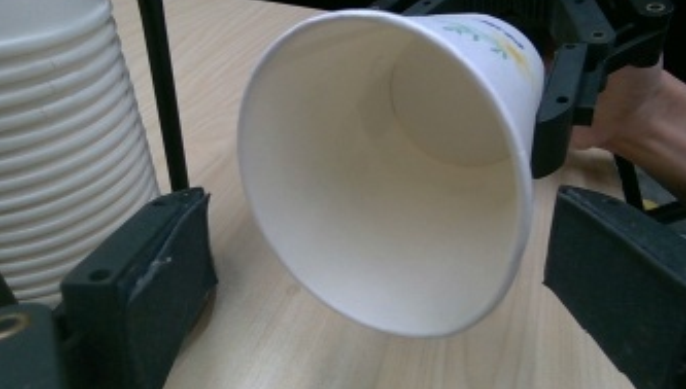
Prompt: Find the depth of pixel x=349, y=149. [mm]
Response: Close to 129 millimetres.

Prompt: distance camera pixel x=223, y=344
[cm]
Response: Somewhere near 16.7 centimetres.

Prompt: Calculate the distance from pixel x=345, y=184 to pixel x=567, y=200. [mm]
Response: approx 61 millimetres

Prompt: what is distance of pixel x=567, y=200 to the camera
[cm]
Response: Roughly 8.0 centimetres from the viewpoint.

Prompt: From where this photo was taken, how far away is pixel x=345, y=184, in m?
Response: Pixel x=345, y=184 sits about 0.127 metres away.

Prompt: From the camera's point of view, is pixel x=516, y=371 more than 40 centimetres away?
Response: no

